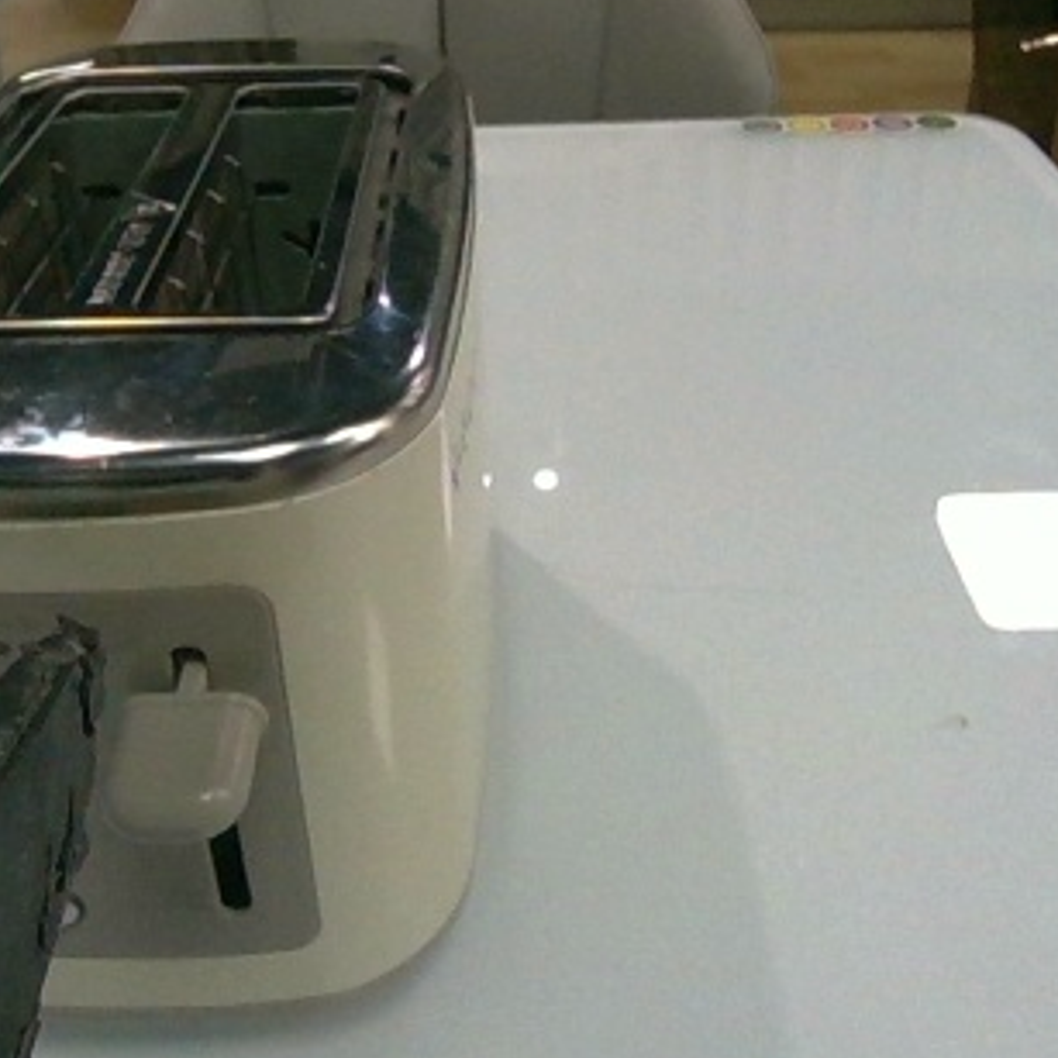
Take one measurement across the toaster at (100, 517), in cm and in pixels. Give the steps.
Physical size ~ 27.2 cm
Endpoints: (86, 57), (115, 1007)
Apparent size = sqrt((115 - 86)**2 + (1007 - 57)**2) = 950 px
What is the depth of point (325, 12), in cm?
102.5
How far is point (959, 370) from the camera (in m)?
0.620
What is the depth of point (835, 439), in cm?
57.6
